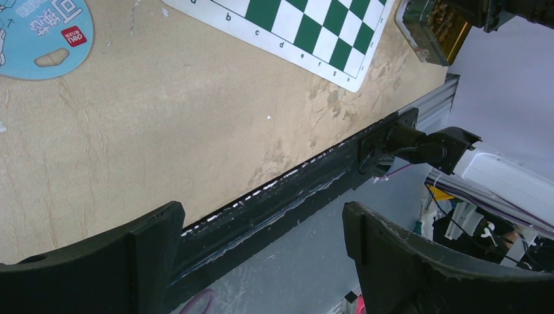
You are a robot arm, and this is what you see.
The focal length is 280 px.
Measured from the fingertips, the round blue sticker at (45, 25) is 0.201 m away.
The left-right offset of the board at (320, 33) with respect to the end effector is 0.058 m to the right.
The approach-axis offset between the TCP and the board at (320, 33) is 0.280 m.
